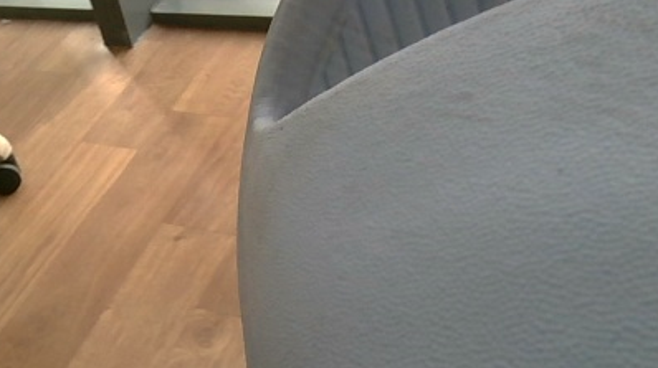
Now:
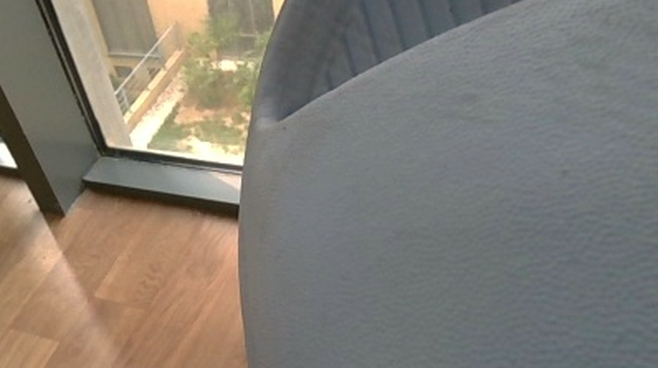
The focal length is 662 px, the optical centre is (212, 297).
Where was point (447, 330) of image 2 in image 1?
on the gripper
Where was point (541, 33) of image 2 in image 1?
on the gripper
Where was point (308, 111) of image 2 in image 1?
on the gripper
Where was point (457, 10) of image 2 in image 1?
on the gripper
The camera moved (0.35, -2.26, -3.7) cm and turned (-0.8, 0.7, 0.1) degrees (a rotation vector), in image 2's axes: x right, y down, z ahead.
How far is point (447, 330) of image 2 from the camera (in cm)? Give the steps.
In image 1: it moves with the camera, so can't triangulate
Depth by eye ≈ 6.5 cm
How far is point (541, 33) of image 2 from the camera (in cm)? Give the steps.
In image 1: it moves with the camera, so can't triangulate
Depth by eye ≈ 6.7 cm
